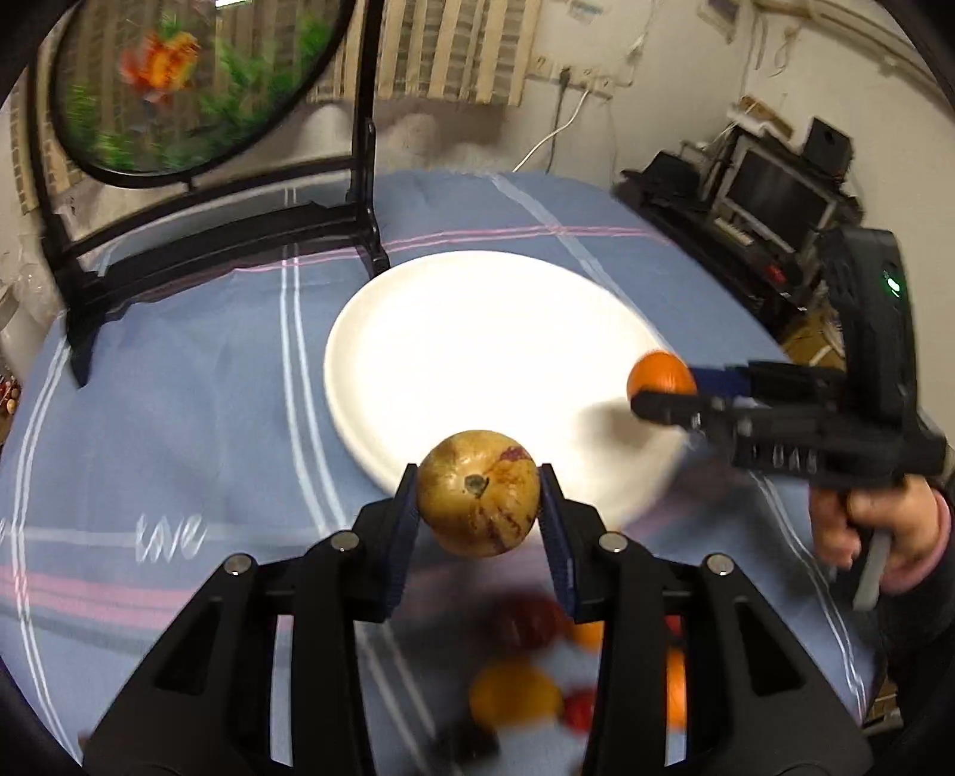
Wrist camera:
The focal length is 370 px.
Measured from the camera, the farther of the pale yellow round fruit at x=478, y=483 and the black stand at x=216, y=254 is the black stand.
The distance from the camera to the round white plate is 11in.
